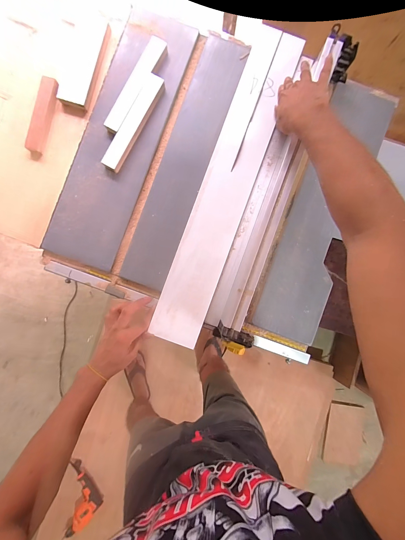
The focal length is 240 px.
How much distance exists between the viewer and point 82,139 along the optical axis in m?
0.512

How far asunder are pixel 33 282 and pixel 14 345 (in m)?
0.363

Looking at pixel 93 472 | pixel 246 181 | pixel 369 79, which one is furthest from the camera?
pixel 93 472

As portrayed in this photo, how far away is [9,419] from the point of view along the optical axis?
131.1 cm

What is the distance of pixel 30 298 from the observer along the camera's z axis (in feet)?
4.466

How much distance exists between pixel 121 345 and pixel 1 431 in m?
1.469

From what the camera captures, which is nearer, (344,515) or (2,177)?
(344,515)

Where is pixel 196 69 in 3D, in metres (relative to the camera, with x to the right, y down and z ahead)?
(-0.013, -0.434, 0.523)

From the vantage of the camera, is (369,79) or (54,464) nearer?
(54,464)

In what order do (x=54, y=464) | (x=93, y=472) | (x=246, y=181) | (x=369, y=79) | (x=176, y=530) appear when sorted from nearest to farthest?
1. (x=176, y=530)
2. (x=54, y=464)
3. (x=246, y=181)
4. (x=369, y=79)
5. (x=93, y=472)

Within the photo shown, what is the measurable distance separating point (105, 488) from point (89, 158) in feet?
4.975

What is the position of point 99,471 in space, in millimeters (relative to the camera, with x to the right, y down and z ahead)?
(-531, 1032, 1242)

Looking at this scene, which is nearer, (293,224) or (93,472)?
(293,224)

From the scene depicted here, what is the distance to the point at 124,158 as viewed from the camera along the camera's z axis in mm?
512

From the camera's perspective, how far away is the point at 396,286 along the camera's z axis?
0.211 metres

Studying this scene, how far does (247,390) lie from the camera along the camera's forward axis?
1272 mm

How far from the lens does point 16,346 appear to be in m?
1.344

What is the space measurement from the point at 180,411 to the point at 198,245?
1.016 meters

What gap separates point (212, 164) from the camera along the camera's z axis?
502 mm

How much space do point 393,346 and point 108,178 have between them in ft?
1.771

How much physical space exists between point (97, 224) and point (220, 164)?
287 mm

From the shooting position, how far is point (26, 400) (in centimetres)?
131.2

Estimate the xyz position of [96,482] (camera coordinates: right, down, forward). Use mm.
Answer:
(-540, 1088, 1238)
